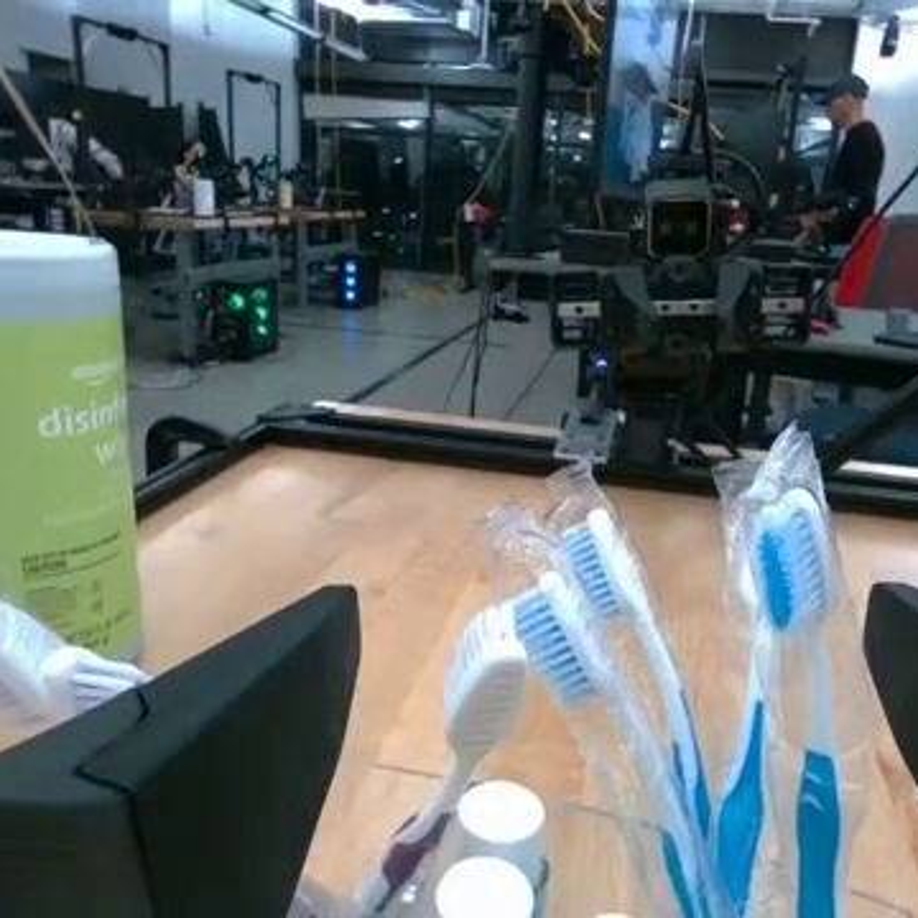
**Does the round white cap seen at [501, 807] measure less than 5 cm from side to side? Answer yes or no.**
yes

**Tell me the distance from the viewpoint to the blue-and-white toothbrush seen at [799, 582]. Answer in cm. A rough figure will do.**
17 cm

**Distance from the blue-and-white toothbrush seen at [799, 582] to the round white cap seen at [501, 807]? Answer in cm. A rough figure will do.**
10 cm

